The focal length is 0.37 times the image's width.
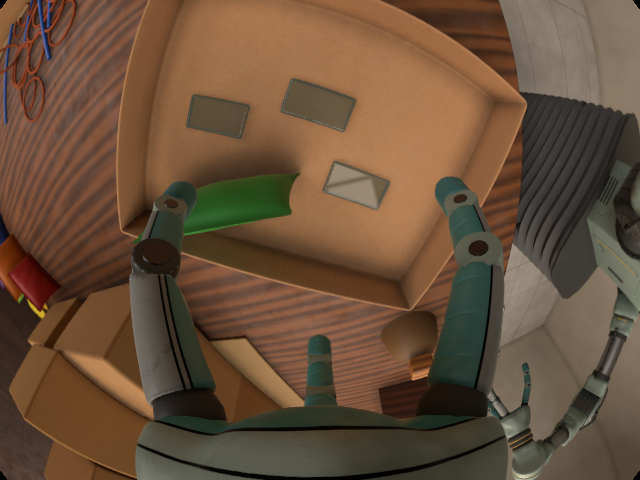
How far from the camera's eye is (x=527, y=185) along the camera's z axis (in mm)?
419

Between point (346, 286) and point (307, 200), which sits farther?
point (346, 286)

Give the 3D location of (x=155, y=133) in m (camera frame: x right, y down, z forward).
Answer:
(-0.252, -0.163, 0.278)

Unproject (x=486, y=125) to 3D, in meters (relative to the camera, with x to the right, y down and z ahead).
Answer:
(0.258, -0.177, 0.275)

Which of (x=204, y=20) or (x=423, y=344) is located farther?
(x=423, y=344)

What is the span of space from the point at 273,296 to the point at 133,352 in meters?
0.298

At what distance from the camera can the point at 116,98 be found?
240 millimetres

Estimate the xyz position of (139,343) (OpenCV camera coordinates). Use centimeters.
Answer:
(-4.7, 2.7, 4.5)

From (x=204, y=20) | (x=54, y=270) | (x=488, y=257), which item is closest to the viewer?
(x=488, y=257)

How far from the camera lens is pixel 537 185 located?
388 millimetres

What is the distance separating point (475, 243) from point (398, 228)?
0.317m

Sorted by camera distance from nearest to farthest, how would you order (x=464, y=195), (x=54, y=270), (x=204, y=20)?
(x=464, y=195), (x=204, y=20), (x=54, y=270)

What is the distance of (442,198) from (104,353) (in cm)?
46.8

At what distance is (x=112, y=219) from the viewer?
1.162 feet

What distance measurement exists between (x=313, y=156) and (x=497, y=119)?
0.286 metres

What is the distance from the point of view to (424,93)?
0.866 ft

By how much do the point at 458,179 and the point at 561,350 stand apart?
3506mm

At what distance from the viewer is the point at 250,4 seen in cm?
19.3

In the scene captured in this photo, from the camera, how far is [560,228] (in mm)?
308

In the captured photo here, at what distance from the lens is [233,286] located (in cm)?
44.2

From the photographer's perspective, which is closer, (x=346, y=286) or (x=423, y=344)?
(x=346, y=286)

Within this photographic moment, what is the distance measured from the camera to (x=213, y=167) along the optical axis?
0.315 metres

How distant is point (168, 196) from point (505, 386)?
3096 mm
